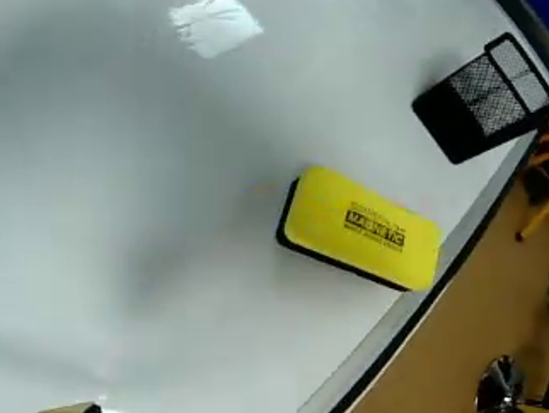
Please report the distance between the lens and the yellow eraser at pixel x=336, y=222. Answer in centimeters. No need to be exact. The yellow eraser at pixel x=336, y=222 sits about 21 centimeters away.
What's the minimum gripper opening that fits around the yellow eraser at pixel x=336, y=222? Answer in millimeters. Looks like 52 millimeters.
